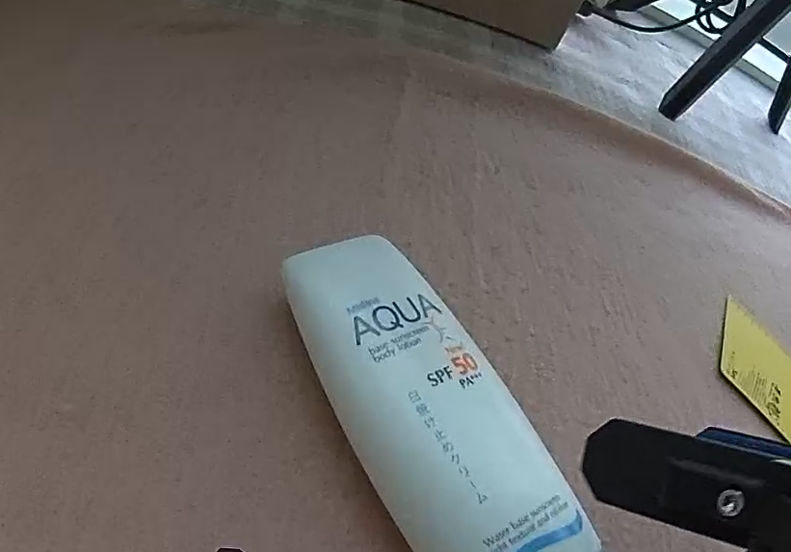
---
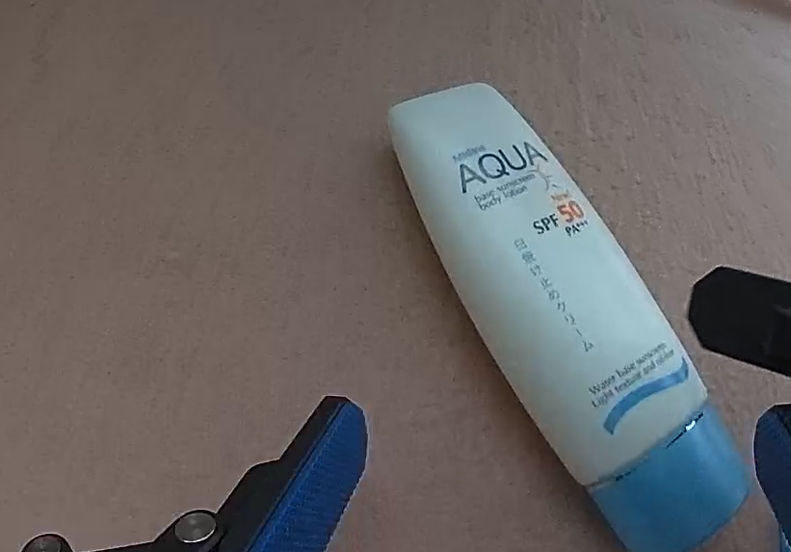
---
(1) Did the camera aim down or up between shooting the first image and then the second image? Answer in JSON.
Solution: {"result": "down"}
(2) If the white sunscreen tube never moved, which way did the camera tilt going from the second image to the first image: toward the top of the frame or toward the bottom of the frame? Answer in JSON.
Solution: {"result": "toward the top of the frame"}
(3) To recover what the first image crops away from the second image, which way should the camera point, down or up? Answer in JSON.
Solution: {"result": "down"}
